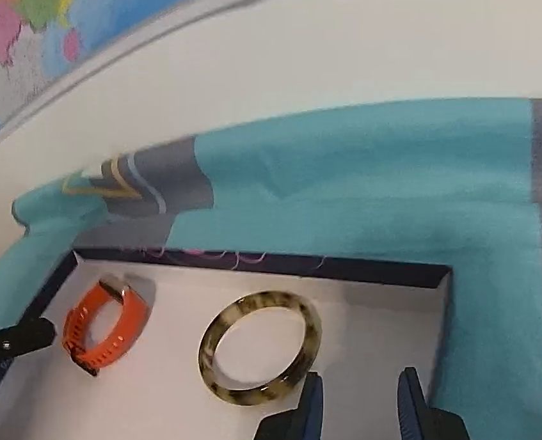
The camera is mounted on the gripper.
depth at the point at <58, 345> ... 10.4 inches
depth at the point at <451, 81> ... 8.7 inches
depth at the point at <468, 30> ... 7.8 inches
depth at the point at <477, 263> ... 6.6 inches
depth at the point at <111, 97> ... 14.0 inches
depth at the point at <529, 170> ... 8.3 inches
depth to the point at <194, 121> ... 13.2 inches
